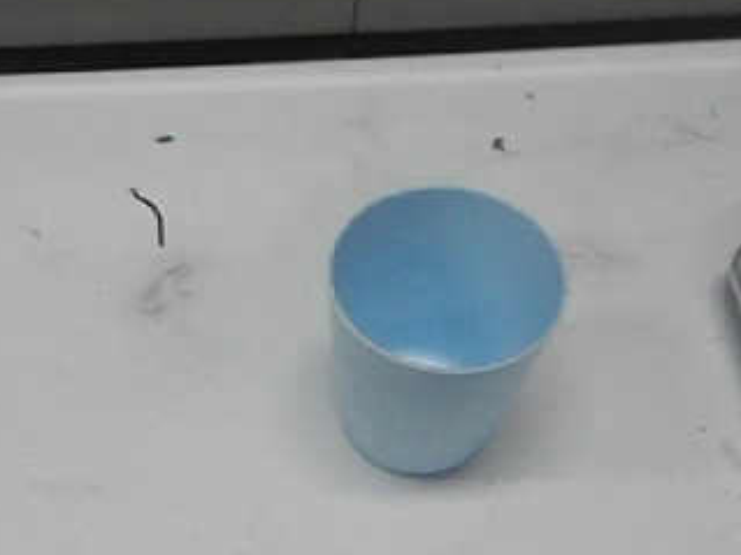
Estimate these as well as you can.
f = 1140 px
- width of the cup? Report lengths in cm.
- 7 cm
- So how far away from us is the cup in this picture? Report lengths in cm.
- 40 cm
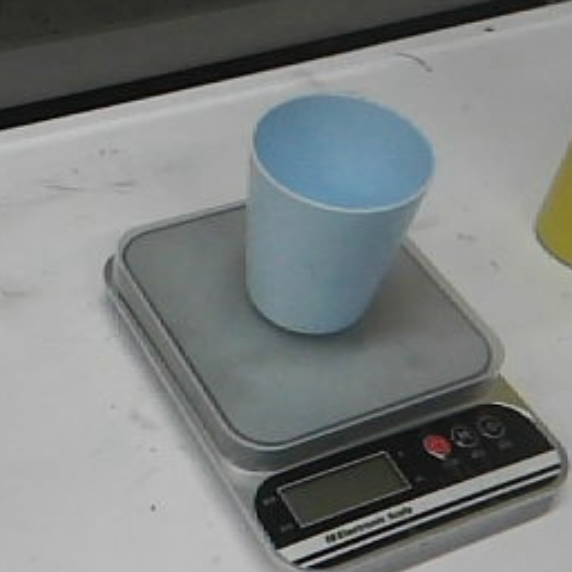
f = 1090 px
- So how far away from us is the scale in this picture? Report lengths in cm.
- 47 cm
